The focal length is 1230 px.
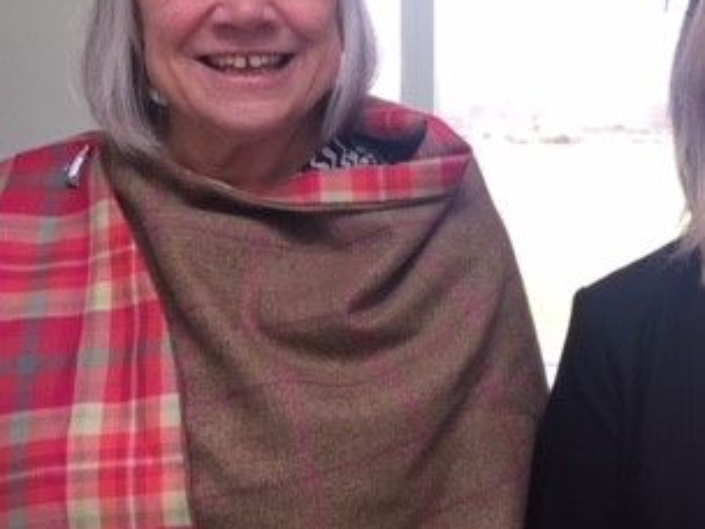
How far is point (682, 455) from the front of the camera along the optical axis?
1.02 metres

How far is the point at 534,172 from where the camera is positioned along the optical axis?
10.6 ft

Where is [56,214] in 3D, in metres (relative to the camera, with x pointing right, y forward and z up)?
(-0.27, 1.18, 0.05)

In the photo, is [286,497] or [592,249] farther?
[592,249]

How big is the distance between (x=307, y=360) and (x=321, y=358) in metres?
0.01

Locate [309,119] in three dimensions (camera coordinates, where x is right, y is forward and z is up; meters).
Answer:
(-0.04, 1.21, 0.14)

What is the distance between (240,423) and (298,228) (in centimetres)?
19

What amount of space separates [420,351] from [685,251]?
27cm

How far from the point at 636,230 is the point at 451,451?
7.30 ft

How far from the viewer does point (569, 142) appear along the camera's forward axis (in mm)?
3191

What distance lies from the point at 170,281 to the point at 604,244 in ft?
7.42

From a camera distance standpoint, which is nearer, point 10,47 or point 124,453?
point 124,453

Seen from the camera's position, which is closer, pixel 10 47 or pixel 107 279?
pixel 107 279

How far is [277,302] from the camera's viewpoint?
114 centimetres

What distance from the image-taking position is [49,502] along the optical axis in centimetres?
108

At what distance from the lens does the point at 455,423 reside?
3.75 ft

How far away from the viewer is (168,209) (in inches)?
45.4

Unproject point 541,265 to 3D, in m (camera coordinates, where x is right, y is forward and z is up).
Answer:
(0.51, 3.26, 0.00)

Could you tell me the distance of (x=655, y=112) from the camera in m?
3.15

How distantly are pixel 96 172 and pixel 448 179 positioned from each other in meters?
0.34

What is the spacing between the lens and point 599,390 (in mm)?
1099
